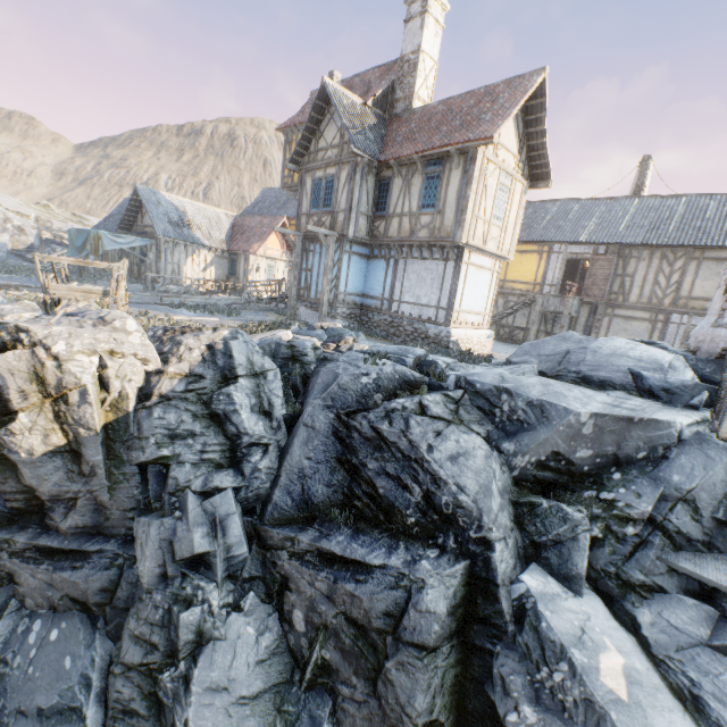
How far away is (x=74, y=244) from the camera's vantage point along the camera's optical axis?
22.0 m

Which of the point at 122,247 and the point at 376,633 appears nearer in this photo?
the point at 376,633

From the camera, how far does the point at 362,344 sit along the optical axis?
1117 centimetres

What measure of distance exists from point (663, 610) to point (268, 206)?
35304 mm

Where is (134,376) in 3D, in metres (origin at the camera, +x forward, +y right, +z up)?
(7.96, -5.01, -0.29)

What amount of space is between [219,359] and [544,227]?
19827 mm

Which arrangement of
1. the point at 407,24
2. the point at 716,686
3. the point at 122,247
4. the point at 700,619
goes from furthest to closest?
the point at 122,247, the point at 407,24, the point at 700,619, the point at 716,686

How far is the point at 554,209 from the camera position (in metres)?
21.8

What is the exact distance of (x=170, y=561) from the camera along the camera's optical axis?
23.9ft

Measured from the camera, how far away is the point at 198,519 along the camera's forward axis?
7410mm

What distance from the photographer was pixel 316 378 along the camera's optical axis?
363 inches

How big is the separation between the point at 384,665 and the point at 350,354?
648 centimetres

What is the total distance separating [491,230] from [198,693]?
50.4 feet

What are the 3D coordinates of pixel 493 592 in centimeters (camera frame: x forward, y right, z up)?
(714, 256, -450)

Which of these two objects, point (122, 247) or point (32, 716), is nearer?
point (32, 716)

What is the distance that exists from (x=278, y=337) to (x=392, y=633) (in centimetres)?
744

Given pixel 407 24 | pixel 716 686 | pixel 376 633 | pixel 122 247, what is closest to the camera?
pixel 376 633

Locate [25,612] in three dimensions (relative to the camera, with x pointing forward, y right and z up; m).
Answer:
(8.02, -7.46, -5.50)

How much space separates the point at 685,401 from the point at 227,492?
37.3 ft

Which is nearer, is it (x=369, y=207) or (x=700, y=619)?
(x=700, y=619)

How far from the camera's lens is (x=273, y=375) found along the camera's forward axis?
9.48 m

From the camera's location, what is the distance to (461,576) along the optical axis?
23.5 feet

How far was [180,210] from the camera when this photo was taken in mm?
25359
